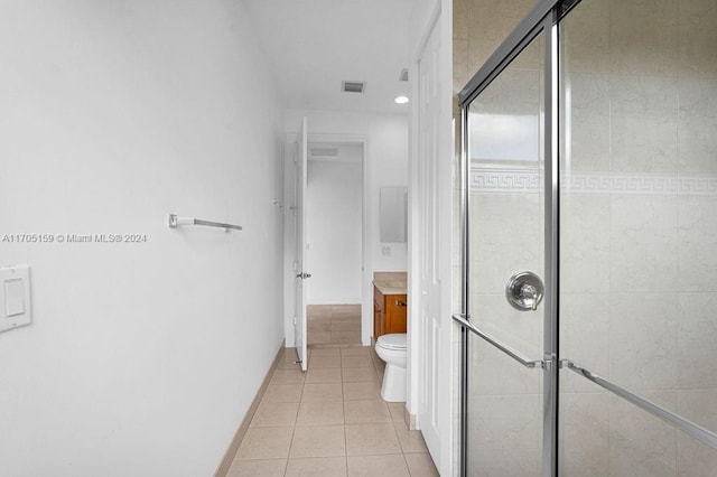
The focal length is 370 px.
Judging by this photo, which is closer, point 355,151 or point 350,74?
point 350,74

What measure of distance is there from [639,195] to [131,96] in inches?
52.6

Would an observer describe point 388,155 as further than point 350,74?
Yes

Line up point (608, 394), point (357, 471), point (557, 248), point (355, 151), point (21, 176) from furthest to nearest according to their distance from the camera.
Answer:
1. point (355, 151)
2. point (357, 471)
3. point (557, 248)
4. point (608, 394)
5. point (21, 176)

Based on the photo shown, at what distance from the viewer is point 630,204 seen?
32.5 inches

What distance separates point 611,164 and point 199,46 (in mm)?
1626

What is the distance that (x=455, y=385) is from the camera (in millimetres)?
1671

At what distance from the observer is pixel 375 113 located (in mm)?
4152

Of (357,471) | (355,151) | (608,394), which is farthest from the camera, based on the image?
(355,151)

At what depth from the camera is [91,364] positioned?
2.96ft

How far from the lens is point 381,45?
2789mm

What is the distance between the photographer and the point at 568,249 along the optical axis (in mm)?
1013

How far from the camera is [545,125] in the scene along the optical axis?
1.10 meters

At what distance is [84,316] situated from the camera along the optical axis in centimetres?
89

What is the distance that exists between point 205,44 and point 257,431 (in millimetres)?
2194

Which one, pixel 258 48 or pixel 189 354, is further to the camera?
pixel 258 48

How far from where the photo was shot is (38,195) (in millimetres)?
764

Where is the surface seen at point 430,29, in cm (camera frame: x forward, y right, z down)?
(199, 39, -113)

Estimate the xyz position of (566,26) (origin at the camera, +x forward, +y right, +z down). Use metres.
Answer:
(1.01, 0.57, -0.58)

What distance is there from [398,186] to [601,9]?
331cm

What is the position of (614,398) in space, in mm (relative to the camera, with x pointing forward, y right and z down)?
(862, 600, 374)

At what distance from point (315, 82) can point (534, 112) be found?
8.82ft

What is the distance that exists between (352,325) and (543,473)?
4.06 m
